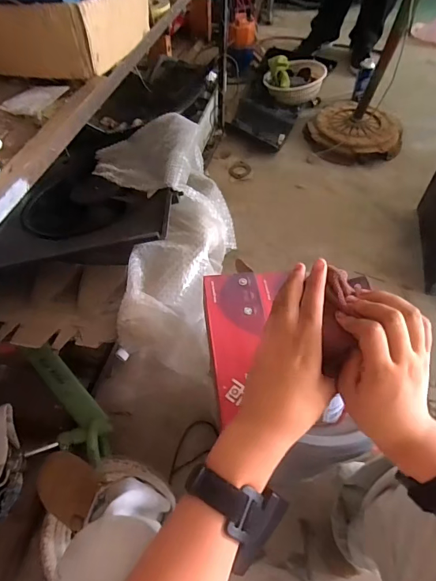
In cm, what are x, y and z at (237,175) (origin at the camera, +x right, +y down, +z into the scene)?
(7.0, -41.8, 144.6)

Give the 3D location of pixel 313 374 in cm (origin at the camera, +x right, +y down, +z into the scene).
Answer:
(7.9, 7.0, 33.3)

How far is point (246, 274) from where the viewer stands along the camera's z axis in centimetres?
61.7

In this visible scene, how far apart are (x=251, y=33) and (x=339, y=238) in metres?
1.10

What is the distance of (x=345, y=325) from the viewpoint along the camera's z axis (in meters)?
0.34

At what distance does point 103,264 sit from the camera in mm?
807

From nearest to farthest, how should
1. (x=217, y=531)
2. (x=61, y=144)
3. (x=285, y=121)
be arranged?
(x=217, y=531), (x=61, y=144), (x=285, y=121)

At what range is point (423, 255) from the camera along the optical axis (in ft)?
3.94

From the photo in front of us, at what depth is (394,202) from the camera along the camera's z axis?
131.6 cm

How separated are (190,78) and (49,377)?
1158 mm

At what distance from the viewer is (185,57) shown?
208.7 cm

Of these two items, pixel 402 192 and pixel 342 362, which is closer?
pixel 342 362

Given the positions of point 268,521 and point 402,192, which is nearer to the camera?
point 268,521

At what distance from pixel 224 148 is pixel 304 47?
0.85 metres

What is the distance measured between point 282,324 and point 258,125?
1.43m

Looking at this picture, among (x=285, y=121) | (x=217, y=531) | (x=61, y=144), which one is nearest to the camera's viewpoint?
(x=217, y=531)

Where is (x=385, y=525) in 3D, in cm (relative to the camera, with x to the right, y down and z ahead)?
(18.3, 25.8, 44.2)

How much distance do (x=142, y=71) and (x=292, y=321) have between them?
1517mm

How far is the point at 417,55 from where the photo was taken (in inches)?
72.93

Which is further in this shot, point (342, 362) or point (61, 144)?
point (61, 144)

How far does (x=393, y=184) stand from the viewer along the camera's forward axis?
1357 millimetres

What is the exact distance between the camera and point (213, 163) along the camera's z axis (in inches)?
58.85

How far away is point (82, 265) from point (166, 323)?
0.26 meters
